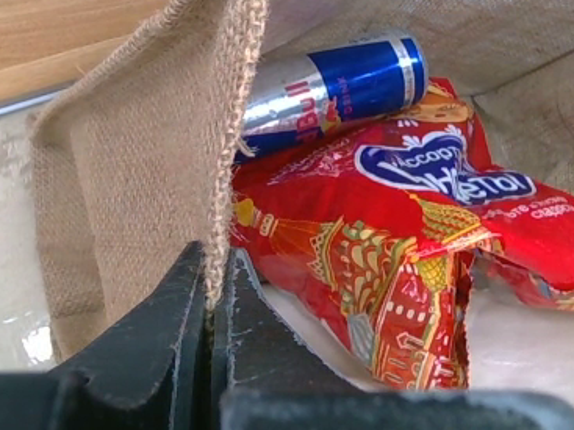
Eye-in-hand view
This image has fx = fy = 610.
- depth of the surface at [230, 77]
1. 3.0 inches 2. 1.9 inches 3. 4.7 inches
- 3
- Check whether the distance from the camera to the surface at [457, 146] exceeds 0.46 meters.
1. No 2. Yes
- 1
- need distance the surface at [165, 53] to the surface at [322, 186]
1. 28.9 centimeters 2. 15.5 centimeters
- 2
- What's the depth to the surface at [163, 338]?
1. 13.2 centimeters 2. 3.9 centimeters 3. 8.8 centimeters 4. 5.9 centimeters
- 3
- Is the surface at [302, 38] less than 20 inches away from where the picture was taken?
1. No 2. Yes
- 2
